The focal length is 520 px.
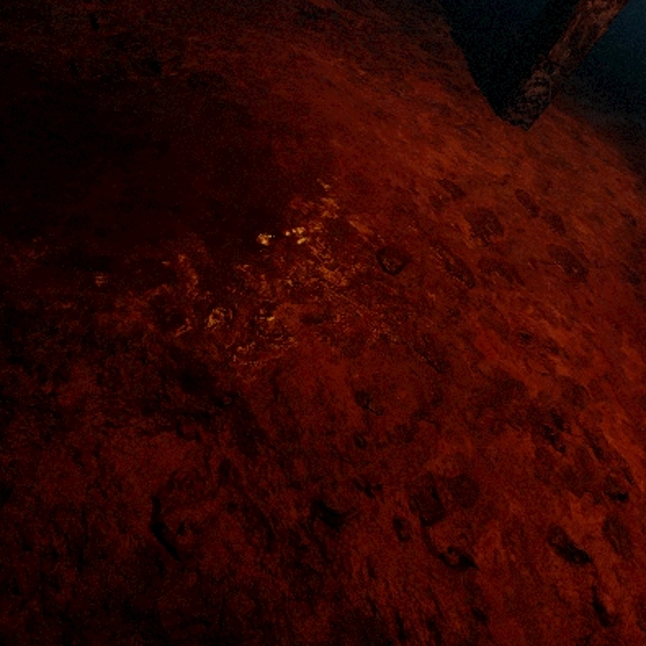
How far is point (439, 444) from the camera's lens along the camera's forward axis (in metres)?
1.48

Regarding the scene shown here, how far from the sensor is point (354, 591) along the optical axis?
1189mm

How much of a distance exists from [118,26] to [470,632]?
7.85 feet

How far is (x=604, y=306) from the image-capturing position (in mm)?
2318

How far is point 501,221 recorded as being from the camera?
2.36 m

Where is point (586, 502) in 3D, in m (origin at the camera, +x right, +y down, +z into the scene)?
(0.76, 0.50, 1.60)

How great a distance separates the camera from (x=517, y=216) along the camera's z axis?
97.0 inches

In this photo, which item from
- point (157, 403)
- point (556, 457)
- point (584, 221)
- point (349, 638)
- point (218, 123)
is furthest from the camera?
point (584, 221)

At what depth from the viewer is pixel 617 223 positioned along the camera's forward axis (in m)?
2.97

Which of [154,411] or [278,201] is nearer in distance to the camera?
[154,411]

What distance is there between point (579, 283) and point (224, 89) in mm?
1741

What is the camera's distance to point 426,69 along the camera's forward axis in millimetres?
3340

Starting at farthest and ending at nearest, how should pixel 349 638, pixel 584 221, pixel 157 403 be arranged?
pixel 584 221 > pixel 157 403 > pixel 349 638

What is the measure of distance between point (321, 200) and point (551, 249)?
1222 mm

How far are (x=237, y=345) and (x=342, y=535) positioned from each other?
0.51m

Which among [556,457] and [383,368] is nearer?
[383,368]

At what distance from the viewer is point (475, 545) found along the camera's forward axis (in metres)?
1.36

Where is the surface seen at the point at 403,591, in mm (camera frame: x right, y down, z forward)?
(174, 571, 1232)

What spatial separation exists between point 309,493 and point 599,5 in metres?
3.05

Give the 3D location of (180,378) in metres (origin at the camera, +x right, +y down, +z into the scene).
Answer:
(-0.34, 0.12, 1.28)

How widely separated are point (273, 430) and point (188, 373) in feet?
0.81

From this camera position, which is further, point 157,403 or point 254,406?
point 254,406

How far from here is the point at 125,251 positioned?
1.43 metres
